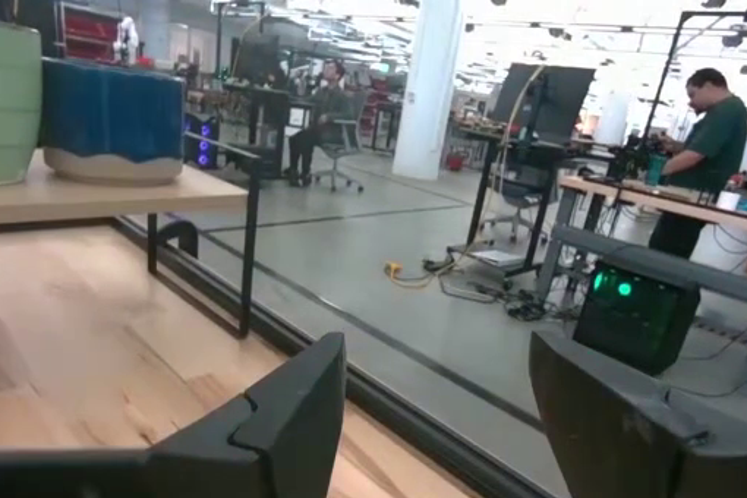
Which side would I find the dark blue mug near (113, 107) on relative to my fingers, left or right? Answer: Left
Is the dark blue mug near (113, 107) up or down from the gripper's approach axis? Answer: Up
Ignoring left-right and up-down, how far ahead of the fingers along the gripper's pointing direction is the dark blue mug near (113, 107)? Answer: 27.7 centimetres
